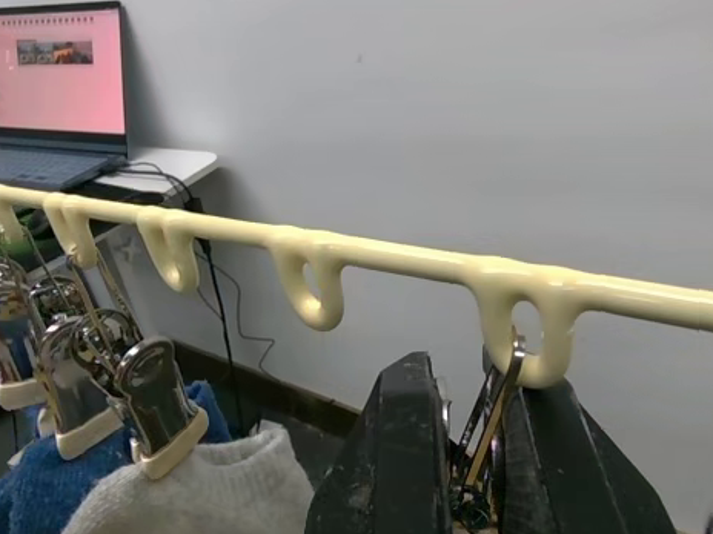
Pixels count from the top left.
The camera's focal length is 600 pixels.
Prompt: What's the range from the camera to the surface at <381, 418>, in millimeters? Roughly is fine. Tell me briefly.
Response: 76mm or so.

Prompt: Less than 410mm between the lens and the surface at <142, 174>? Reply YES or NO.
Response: NO.

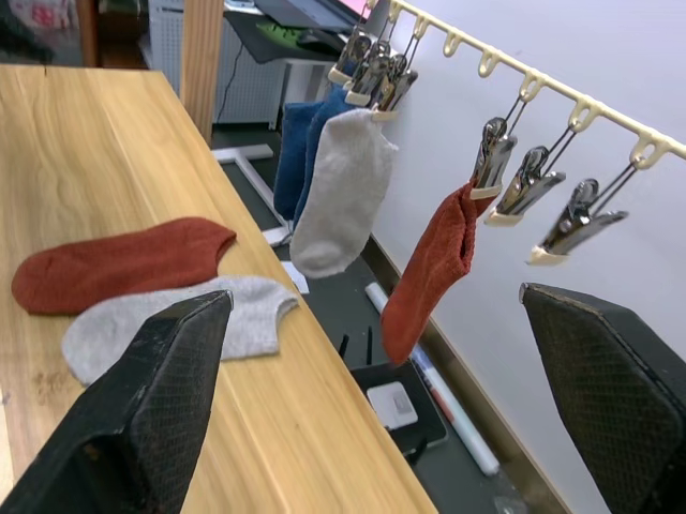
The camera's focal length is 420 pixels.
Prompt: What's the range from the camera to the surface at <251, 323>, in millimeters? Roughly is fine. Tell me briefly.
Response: 352mm or so.

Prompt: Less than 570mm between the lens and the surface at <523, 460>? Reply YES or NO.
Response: NO.

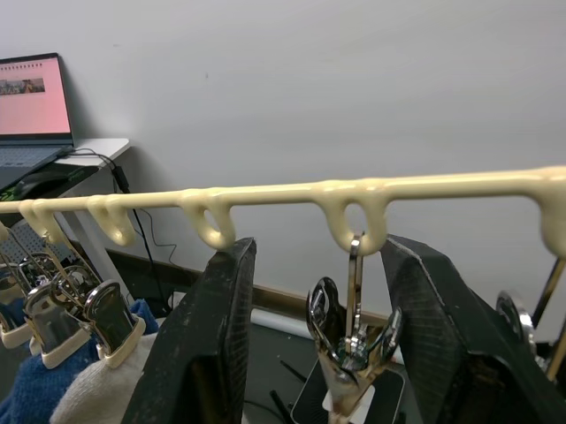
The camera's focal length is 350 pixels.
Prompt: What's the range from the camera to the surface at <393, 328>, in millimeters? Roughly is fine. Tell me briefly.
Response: 82mm or so.

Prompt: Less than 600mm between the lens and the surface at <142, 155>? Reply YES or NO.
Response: NO.

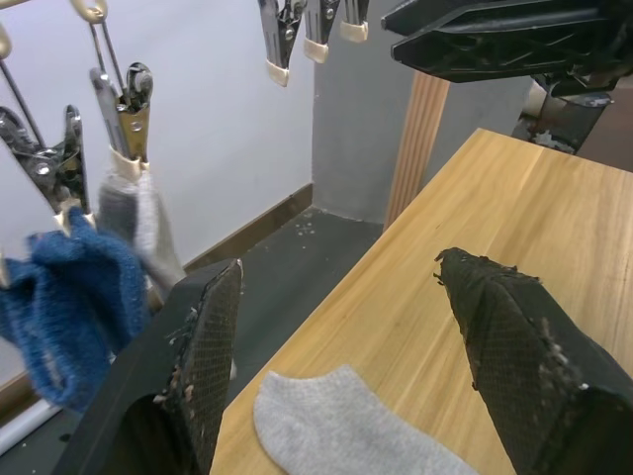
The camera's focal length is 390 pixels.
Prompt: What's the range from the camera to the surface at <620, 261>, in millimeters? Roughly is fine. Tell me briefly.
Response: 385mm or so.

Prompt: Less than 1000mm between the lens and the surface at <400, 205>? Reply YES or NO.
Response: YES.

